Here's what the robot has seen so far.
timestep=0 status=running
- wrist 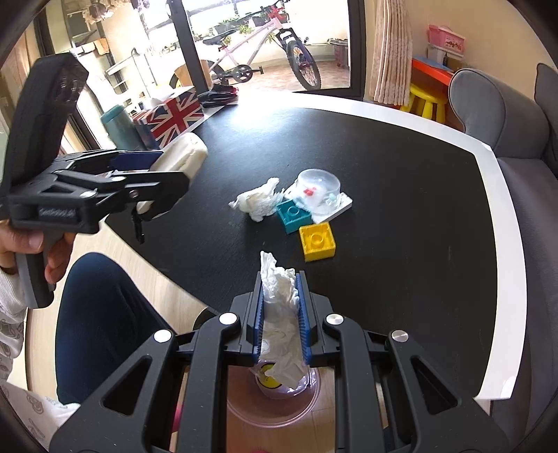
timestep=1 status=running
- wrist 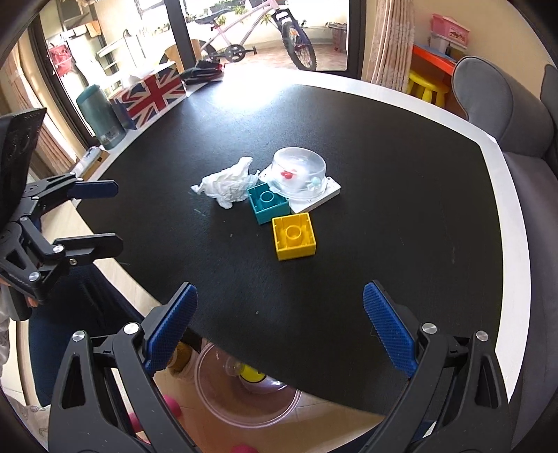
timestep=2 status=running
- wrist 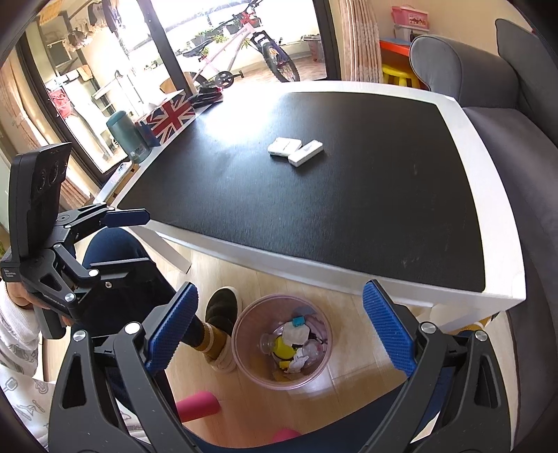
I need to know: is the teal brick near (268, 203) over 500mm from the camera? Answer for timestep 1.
No.
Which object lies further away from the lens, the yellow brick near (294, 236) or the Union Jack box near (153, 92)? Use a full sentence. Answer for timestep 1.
Of the yellow brick near (294, 236) and the Union Jack box near (153, 92), the camera is farther from the Union Jack box.
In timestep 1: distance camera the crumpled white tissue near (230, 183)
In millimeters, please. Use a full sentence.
From where the picture was taken, the crumpled white tissue near (230, 183) is about 200mm away.
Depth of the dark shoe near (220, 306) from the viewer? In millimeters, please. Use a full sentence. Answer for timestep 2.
The dark shoe near (220, 306) appears at a camera distance of 618mm.
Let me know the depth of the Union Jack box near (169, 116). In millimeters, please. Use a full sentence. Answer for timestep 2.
The depth of the Union Jack box near (169, 116) is 486mm.
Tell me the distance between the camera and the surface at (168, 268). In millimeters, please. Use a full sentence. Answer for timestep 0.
The z-distance from the camera to the surface at (168, 268) is 245mm.
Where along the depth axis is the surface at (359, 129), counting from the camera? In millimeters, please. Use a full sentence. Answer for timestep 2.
The image puts the surface at (359, 129) at a depth of 326mm.
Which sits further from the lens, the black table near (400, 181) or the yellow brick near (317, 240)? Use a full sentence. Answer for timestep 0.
Depth comparison of the yellow brick near (317, 240) and the black table near (400, 181): the farther is the black table.
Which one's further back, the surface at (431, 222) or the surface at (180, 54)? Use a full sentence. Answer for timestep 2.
Ranking the surface at (431, 222) and the surface at (180, 54) by depth, the farther comes out as the surface at (180, 54).
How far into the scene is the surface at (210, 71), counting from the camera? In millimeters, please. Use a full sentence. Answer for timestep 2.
The z-distance from the camera to the surface at (210, 71) is 1322mm.
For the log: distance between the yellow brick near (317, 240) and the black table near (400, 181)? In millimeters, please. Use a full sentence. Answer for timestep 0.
The 3D distance between the yellow brick near (317, 240) and the black table near (400, 181) comes to 169mm.
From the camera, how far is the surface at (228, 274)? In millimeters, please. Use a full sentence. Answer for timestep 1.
Relative to the camera, the surface at (228, 274) sits at a depth of 184mm.
